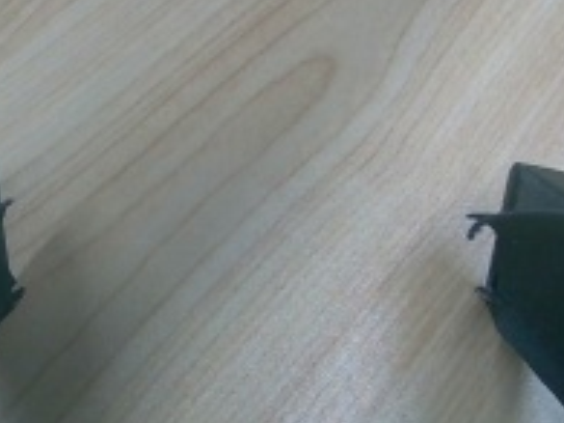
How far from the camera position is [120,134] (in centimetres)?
11.4

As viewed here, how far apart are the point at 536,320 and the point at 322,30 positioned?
0.069m

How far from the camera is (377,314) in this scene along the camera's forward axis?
0.106m

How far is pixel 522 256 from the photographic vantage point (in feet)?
0.298

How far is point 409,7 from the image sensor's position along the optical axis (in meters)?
0.133

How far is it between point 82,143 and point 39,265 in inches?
0.95

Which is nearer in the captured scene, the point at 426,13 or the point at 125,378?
the point at 125,378

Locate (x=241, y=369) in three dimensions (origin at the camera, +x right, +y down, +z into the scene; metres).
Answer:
(-0.007, 0.025, 0.100)

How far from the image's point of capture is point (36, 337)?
0.097 m

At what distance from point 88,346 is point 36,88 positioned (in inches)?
2.01

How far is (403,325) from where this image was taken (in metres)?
0.106

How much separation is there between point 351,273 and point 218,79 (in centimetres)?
4.5

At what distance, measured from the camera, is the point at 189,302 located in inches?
4.05

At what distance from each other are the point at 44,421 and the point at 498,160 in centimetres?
9.1

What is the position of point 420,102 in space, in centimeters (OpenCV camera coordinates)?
(2.6, -2.1, 12.4)

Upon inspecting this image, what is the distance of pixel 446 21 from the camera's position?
0.132 metres

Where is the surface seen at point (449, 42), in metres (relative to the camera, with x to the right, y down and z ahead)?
(0.033, -0.034, 0.131)

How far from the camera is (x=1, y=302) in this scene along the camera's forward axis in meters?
0.097

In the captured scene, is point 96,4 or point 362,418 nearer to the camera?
point 362,418

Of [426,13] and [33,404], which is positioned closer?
[33,404]

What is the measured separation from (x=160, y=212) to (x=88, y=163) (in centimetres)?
1.6
